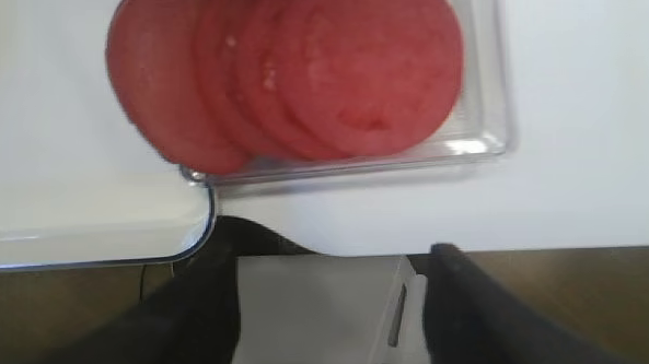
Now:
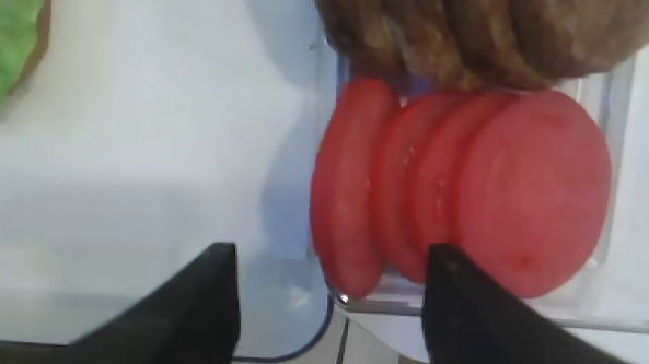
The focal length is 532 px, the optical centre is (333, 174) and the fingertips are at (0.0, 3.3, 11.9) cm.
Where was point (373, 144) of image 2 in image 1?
[193, 30]
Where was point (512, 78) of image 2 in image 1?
out of view
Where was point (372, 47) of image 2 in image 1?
out of view
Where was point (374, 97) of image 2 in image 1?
out of view
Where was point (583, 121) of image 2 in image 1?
out of view
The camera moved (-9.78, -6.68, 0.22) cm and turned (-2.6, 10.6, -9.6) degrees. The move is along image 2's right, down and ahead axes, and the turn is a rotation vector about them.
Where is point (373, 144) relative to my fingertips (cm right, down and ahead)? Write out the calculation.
Same point in image 1: (193, 30)
Lens distortion: small
With the camera's turn undone = (193, 30) rotated by (2.6, -10.6, 9.6) degrees = (110, -39)
Shift in x = 110 - 373 = -263 px
Pixels from centre = 110 - 333 = -223 px
Depth = (focal length * move right - pixels from centre * move ahead) / shift = (532 * (-9.78) - (-223) * 0.22) / (-263) = (-5202.96 - (-49.06)) / (-263) = -5153.9 / (-263) = 19.6 cm
Right of the camera = (x - centre x) * depth / focal length = (373 - 333) * 19.6 / 532 = 1.5 cm
Down from the camera = (y - centre y) * depth / focal length = (144 - 174) * 19.6 / 532 = -1.1 cm
Offset = (right, down, depth) - fingertips = (1.5, -1.1, 19.6) - (0.0, 3.3, 11.9) = (1.5, -4.4, 7.7) cm
Between the fingers? no
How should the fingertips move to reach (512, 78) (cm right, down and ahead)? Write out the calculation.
Same point in image 1: out of view, so can't triangulate
Depth by eye: about 19.0 cm
Right of the camera = (x - centre x) * depth / focal length = (512 - 333) * 19.0 / 532 = 6.4 cm
Down from the camera = (y - centre y) * depth / focal length = (78 - 174) * 19.0 / 532 = -3.4 cm
Offset = (right, down, depth) - fingertips = (6.4, -3.4, 19.0) - (0.0, 3.3, 11.9) = (6.4, -6.7, 7.1) cm
Between the fingers? no
